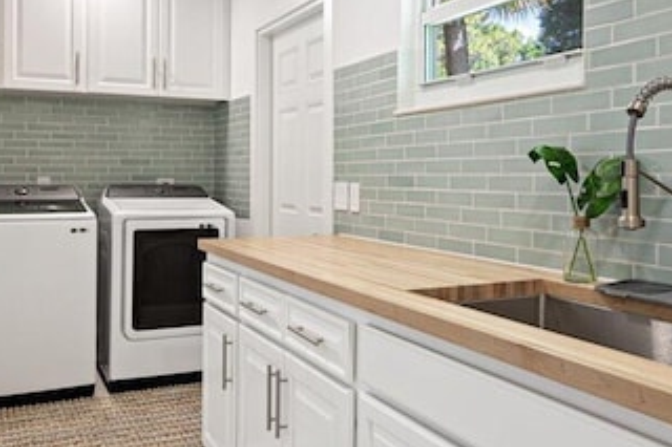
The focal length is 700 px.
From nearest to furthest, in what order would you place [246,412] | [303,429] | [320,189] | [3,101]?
[303,429]
[246,412]
[320,189]
[3,101]

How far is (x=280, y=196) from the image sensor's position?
3.74 m

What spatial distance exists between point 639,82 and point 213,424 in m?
1.81

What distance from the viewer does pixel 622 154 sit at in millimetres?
1665

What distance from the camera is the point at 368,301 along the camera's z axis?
4.81 ft

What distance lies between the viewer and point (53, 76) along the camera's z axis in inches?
155

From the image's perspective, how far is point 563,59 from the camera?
190cm

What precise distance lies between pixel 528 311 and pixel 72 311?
261 cm

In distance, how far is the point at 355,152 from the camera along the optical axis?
2857 mm

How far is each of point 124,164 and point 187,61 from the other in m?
0.78

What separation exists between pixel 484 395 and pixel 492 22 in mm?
1429

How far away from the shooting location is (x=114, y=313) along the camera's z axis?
3.69 metres

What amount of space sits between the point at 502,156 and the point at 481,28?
19.1 inches

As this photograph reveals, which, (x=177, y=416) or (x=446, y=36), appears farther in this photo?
(x=177, y=416)

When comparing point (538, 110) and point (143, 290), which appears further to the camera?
point (143, 290)

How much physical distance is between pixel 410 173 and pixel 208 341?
0.95m

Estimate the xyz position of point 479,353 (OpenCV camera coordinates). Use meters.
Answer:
(0.23, 0.21, 1.14)

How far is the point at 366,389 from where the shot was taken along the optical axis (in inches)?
59.6

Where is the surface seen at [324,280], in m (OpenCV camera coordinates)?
(-0.03, 0.13, 1.66)

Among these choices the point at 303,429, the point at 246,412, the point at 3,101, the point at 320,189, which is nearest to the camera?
the point at 303,429

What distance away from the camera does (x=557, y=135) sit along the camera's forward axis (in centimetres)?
185

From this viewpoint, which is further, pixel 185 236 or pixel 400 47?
pixel 185 236

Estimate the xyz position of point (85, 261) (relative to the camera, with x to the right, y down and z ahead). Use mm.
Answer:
(-1295, 193, 3629)
